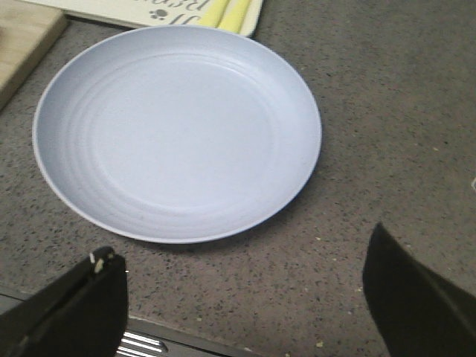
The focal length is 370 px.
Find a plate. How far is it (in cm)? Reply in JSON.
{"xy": [177, 133], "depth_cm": 32.0}
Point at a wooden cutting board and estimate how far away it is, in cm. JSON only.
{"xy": [30, 27], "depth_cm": 36.4}
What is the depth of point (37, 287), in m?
0.244
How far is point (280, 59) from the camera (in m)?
0.339
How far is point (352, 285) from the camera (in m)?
0.259
